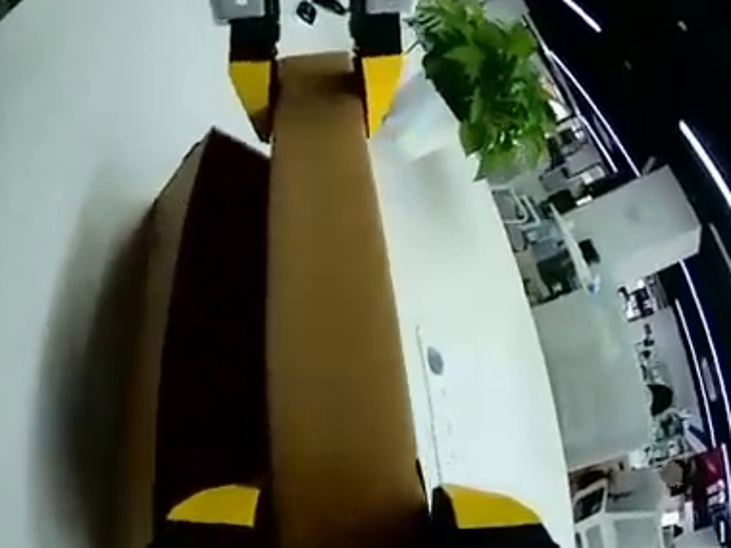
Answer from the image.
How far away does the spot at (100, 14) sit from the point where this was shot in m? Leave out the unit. 0.31
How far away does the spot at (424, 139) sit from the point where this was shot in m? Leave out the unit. 0.73
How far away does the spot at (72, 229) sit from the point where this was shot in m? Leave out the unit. 0.23
